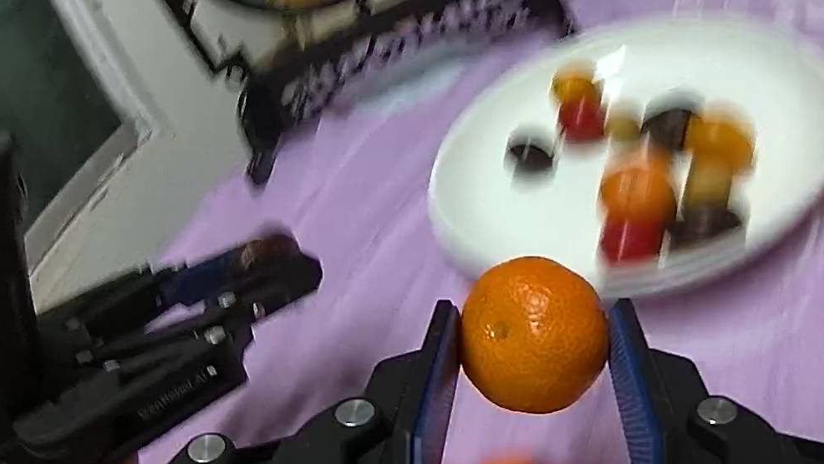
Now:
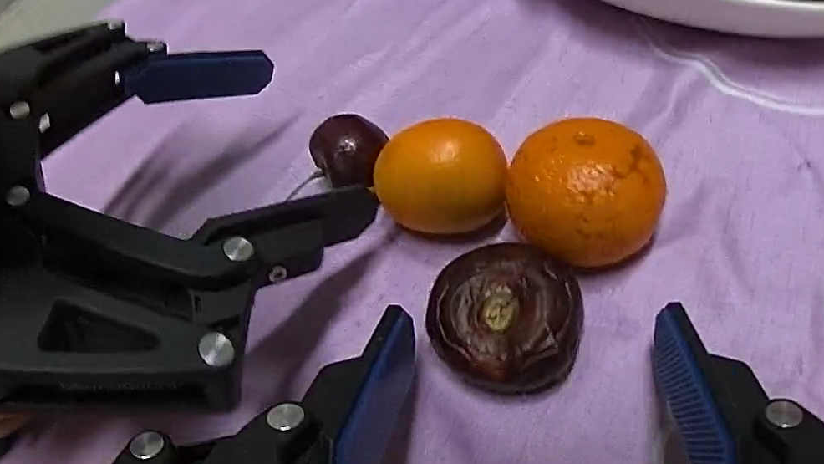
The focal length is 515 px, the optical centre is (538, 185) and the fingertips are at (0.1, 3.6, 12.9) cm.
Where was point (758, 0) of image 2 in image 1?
[664, 261]
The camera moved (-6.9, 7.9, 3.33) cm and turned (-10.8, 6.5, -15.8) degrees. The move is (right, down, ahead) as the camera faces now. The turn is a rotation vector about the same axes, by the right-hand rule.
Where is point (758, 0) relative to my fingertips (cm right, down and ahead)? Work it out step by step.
Same point in image 1: (664, 261)
Lens distortion: too large to triangulate
Depth by eye ≈ 18.1 cm
Right of the camera ≈ 8.7 cm
Down from the camera ≈ -7.3 cm
Offset = (right, down, depth) - fingertips = (8.7, -7.3, 18.1) - (0.1, 3.6, 12.9) = (8.6, -10.9, 5.2) cm
Between the fingers? no
